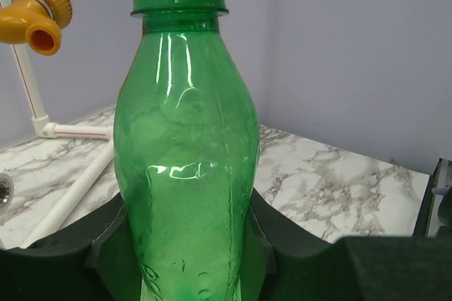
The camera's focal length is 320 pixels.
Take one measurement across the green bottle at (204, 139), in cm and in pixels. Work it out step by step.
Actual size ≈ 4.7 cm
Opposite edges: (114, 139), (258, 139)
Apparent size = 258 − 114 = 144 px
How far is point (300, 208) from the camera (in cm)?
49.1
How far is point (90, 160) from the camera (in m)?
0.61
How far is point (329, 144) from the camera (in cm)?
71.9
